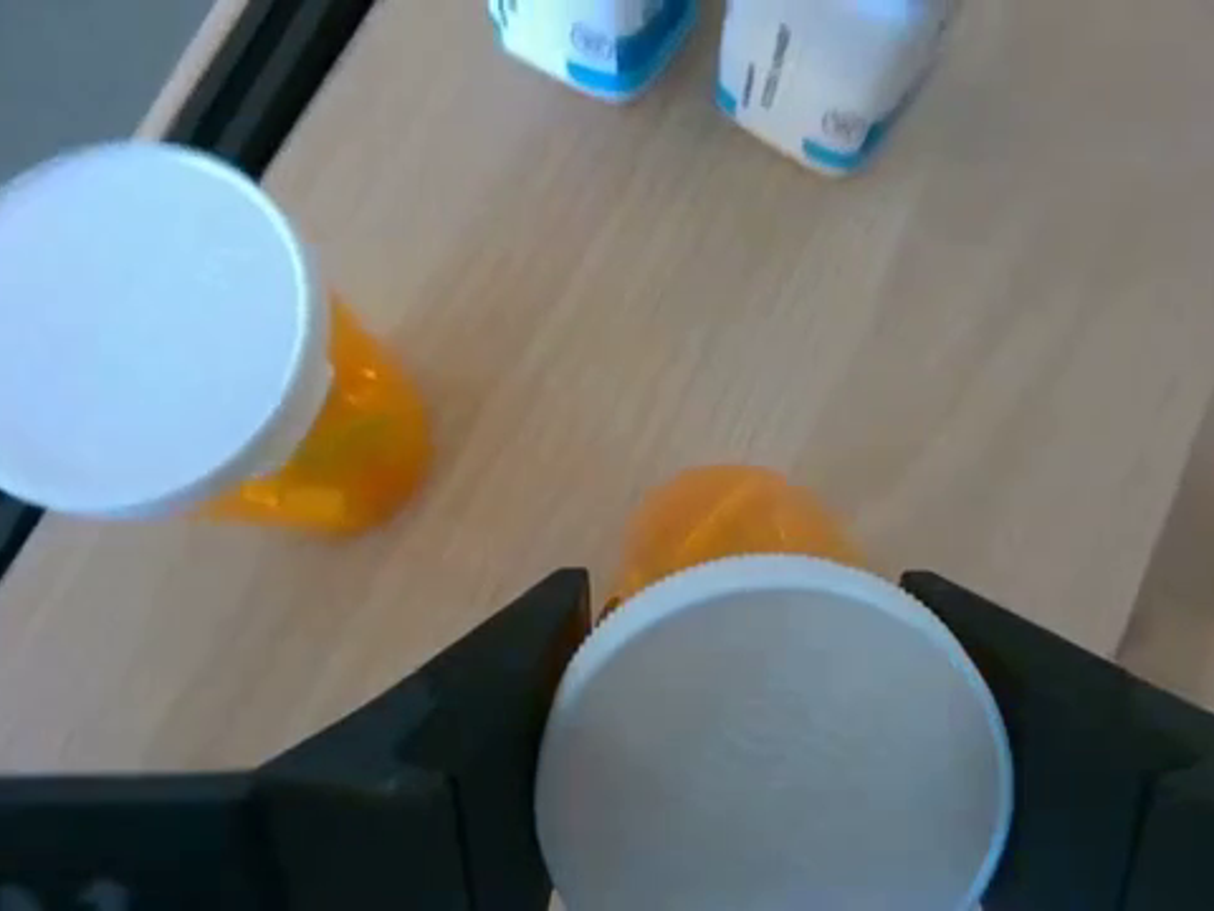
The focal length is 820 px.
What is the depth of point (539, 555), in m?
0.185
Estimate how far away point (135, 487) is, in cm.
9.0
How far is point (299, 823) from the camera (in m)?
0.039
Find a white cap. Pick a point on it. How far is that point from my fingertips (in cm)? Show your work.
Where the fingertips would meet: at (748, 604), depth ≈ 11.0 cm
White cap: at (775, 773), depth ≈ 7.1 cm
Ahead = object depth − fingertip depth = 7.1 − 11.0 = -3.9 cm
Right of the fingertips ≈ -0.1 cm
Down from the fingertips ≈ 0.8 cm
Total distance = √(ahead² + right² + down²) = √((-3.9)² + (-0.1)² + 0.8²) = 4.0 cm
